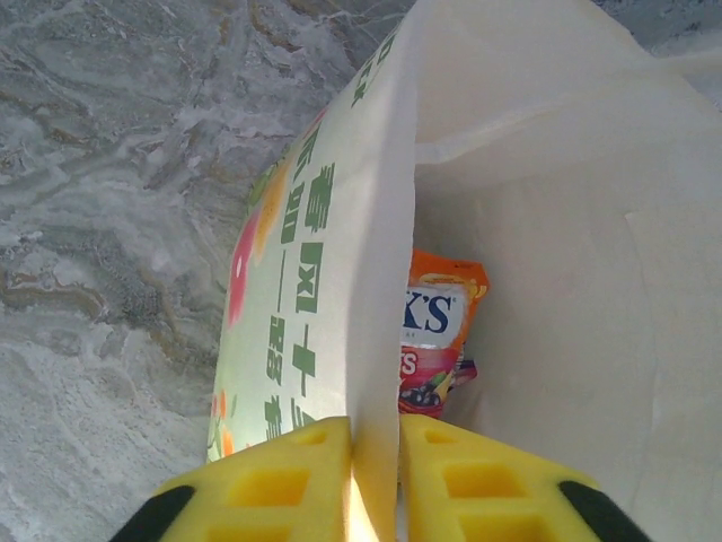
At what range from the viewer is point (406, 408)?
0.756ft

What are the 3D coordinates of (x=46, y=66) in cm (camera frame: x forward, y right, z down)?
(28.4, -20.8, -13.3)

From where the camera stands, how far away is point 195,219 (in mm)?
317

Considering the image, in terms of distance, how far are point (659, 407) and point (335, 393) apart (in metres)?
0.168

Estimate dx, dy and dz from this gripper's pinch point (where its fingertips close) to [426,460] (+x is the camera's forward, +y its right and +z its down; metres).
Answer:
(-0.024, 0.008, -0.005)

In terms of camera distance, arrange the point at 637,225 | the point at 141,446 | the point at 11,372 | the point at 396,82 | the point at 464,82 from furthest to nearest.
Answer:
the point at 141,446 > the point at 11,372 > the point at 637,225 > the point at 464,82 > the point at 396,82

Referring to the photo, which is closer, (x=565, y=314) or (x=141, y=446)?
(x=565, y=314)

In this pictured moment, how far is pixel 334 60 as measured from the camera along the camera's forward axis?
380 mm

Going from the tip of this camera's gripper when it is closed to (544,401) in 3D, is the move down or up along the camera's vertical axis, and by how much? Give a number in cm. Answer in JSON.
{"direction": "down", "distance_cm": 3.8}

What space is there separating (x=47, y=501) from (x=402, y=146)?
30.8 cm

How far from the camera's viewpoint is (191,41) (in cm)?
32.7

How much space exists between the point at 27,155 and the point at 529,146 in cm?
29.8

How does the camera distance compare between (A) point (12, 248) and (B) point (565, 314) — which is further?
(A) point (12, 248)

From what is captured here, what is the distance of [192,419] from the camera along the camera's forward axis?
0.303 meters

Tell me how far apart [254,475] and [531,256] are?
0.216 meters

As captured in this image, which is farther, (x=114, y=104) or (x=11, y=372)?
(x=114, y=104)

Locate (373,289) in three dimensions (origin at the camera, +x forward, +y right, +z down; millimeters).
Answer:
(99, 2, 4)

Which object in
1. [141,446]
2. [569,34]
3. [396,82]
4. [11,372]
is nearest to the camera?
[396,82]

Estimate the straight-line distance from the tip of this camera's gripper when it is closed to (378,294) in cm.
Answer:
3.0

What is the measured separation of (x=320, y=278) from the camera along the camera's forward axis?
0.125 meters

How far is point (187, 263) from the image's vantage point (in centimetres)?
31.2

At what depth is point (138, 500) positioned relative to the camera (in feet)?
0.932

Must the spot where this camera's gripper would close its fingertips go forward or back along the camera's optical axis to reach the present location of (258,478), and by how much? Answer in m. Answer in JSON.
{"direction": "back", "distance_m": 0.023}

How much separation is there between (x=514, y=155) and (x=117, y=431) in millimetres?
292

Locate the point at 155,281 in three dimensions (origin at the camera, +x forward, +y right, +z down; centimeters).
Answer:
(30.1, -14.4, 0.7)

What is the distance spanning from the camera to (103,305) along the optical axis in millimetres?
286

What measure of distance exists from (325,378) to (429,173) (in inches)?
6.77
